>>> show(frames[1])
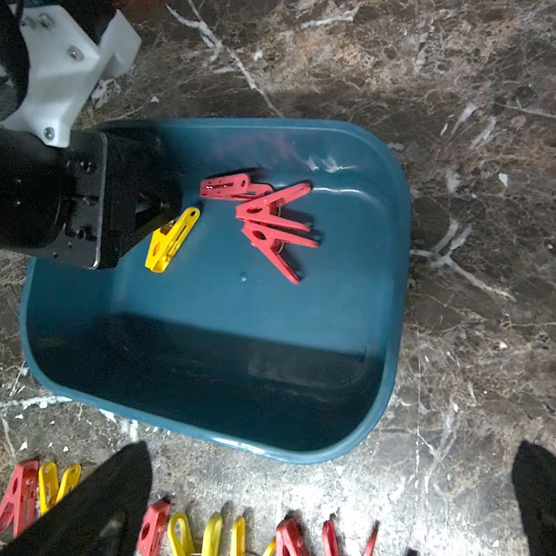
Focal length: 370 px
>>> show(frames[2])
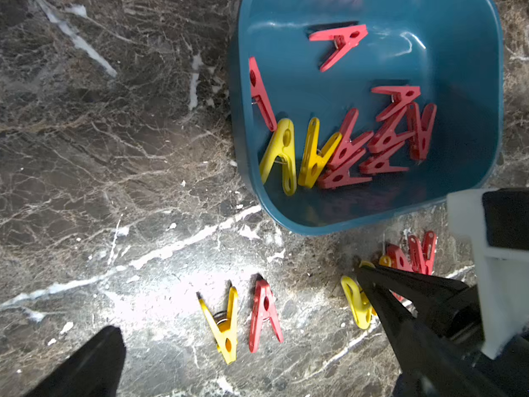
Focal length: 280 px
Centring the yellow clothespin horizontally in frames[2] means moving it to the left.
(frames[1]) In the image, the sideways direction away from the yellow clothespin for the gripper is right.
